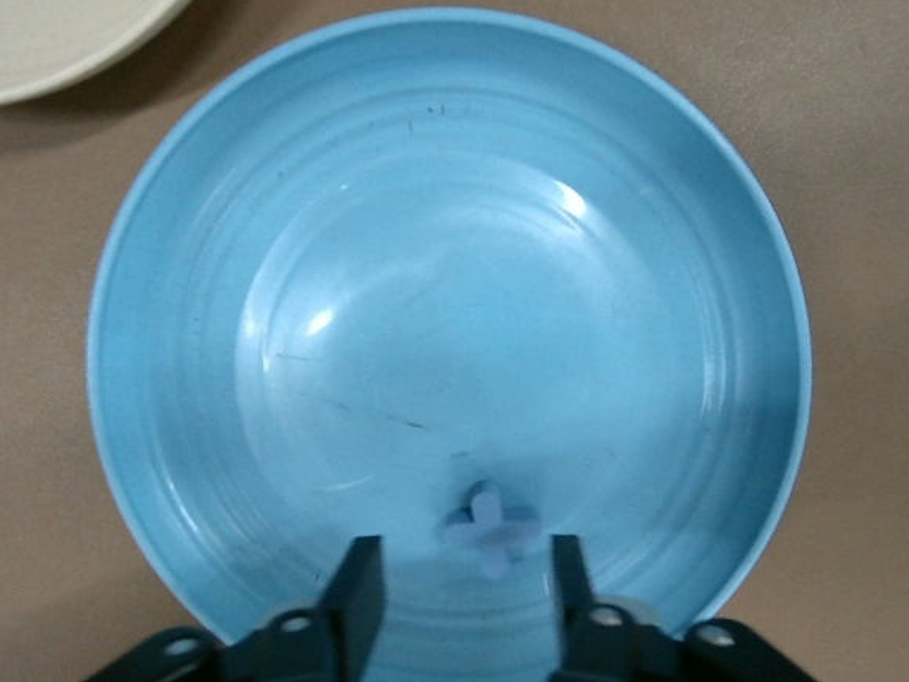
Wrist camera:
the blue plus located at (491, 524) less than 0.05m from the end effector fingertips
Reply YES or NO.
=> YES.
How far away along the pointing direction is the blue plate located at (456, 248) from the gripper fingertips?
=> Around 0.027m.
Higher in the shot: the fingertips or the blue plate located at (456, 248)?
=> The blue plate located at (456, 248).
